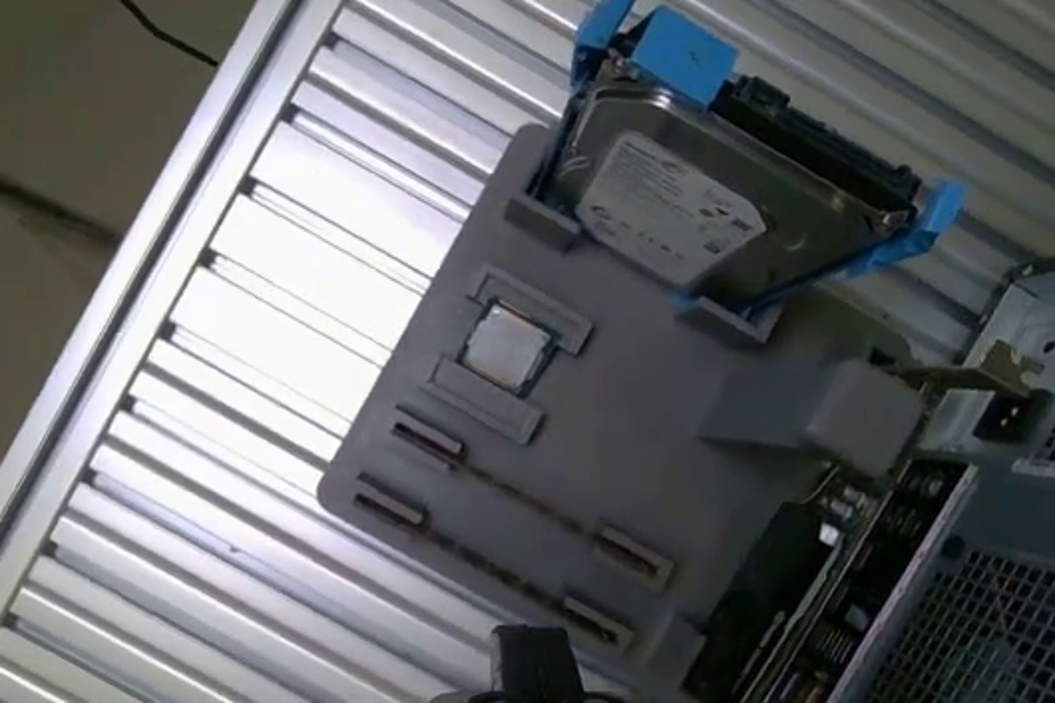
farthest of the metal bracket and the small square chip: The small square chip.
the small square chip measured width: 3.4 centimeters.
range the metal bracket seen at column 960, row 377 to the small square chip seen at column 502, row 349: 18.0 centimeters.
